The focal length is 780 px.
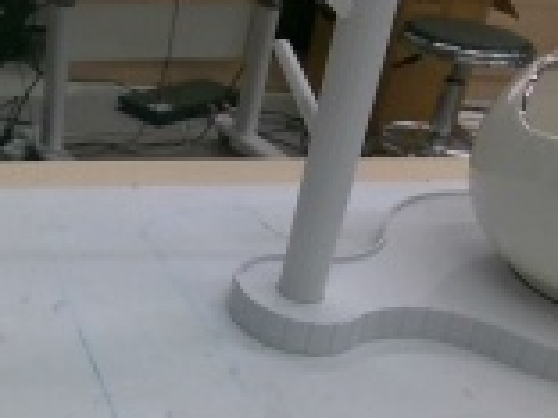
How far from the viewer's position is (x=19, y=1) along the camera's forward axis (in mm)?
2591

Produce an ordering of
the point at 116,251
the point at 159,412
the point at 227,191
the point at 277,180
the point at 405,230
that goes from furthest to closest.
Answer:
the point at 277,180 > the point at 227,191 > the point at 405,230 > the point at 116,251 > the point at 159,412

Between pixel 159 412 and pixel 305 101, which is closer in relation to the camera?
pixel 159 412

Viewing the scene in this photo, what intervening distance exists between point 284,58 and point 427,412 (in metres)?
0.153

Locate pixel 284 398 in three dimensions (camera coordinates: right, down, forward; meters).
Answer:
(0.001, 0.071, 0.296)

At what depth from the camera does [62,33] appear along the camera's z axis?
177.8 cm

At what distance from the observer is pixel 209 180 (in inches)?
20.02

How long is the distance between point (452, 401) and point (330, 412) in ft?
0.171

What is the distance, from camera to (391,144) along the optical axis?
7.616ft

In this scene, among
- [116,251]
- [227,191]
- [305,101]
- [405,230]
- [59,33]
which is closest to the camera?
[305,101]

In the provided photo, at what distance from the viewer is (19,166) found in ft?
1.560

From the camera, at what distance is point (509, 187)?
358 millimetres

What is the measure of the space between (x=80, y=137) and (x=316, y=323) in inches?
76.50

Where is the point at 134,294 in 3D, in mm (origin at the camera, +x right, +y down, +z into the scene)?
(-64, 38, 337)

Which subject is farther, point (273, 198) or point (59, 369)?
point (273, 198)

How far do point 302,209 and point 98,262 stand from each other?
0.102 meters

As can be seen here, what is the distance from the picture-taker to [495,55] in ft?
6.582

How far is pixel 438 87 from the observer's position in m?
2.325

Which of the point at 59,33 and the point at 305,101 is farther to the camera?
the point at 59,33

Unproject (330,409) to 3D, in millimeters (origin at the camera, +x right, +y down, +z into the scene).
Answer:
(18, 75, 297)

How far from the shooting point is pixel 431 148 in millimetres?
2300

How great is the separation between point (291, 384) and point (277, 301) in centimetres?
3.9

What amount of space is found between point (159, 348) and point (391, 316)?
10.3cm
